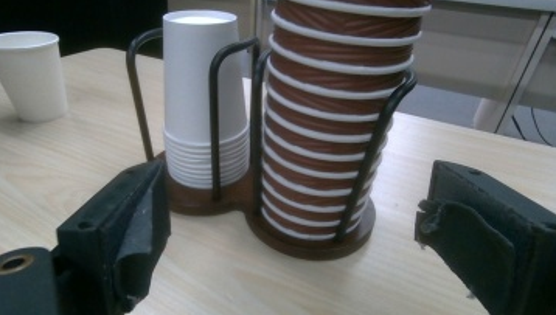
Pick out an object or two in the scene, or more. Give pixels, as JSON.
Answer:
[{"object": "wire cup holder", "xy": [247, 194]}]

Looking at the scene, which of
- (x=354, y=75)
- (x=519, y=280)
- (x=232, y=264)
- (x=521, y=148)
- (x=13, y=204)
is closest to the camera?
(x=519, y=280)

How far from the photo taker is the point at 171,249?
0.244 m

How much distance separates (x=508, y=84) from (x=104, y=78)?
59.42 inches

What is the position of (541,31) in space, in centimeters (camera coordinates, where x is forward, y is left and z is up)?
(126.1, -96.0, 46.0)

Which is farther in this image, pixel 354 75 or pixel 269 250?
pixel 269 250

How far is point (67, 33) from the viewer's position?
1.344 m

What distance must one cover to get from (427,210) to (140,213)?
0.076m

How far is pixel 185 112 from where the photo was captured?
253 millimetres

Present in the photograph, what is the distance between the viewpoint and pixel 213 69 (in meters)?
0.219

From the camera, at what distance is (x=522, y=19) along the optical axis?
4.198 feet

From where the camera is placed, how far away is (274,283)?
226 millimetres

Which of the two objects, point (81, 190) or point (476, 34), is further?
point (476, 34)

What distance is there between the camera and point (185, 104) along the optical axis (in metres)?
0.250

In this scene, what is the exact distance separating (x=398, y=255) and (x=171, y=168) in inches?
7.66

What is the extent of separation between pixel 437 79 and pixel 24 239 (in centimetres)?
161.0

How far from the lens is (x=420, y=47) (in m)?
1.484

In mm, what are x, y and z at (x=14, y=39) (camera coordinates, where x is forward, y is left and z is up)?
(378, 307, 138)
